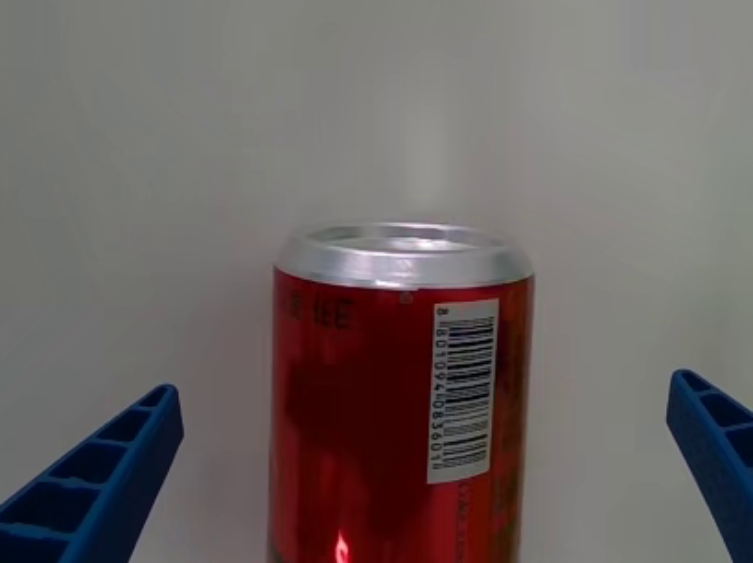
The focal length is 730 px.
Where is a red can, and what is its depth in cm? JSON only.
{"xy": [402, 519], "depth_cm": 12.6}
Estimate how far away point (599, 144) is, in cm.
18.8
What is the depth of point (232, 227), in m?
0.165
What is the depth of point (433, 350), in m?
0.123
